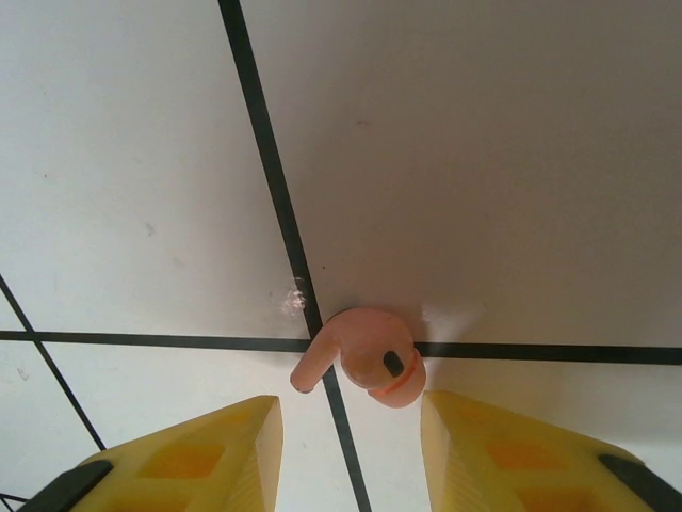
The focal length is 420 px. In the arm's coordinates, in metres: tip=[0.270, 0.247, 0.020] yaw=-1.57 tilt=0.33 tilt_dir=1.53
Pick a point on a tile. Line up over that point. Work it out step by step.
Tile: at (482, 152)
Where the gripper would land: (361, 388)
Gap right in the image ≈ 0.021 m
Gap up in the image ≈ 0.057 m
Image right, in the arm's axes = (cos(yaw), sin(yaw)) = (cos(-1.57), sin(-1.57)) = (0.001, -1.000)
Image up, in the arm's axes = (-sin(yaw), cos(yaw)) = (1.000, 0.001)
Move = gap right × image right + gap up × image up = 0.021 × (0.001, -1.000) + 0.057 × (1.000, 0.001) = (0.057, -0.021) m
New position = tip + move = (0.270, 0.247) + (0.057, -0.021) = (0.327, 0.226) m
Length of the move = √(0.057² + (-0.021)²) = 0.061 m
Lined up before the move (within 0.02 m)? 0.061 ≥ 0.02, so no
